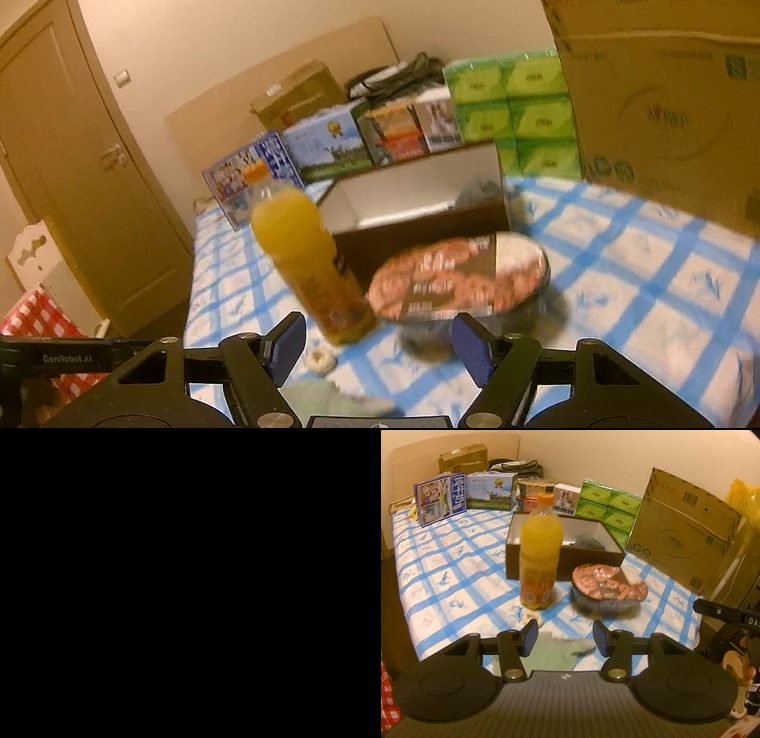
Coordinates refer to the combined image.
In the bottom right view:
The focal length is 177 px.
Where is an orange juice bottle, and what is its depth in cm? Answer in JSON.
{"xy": [539, 556], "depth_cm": 33.8}
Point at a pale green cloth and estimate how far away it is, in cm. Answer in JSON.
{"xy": [557, 651], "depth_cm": 33.7}
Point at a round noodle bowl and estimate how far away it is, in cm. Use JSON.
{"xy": [608, 588], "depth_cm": 41.9}
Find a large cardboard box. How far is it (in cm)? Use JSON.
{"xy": [682, 532], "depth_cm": 55.7}
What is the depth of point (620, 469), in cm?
107.2
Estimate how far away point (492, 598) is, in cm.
43.3
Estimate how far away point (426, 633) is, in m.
0.302
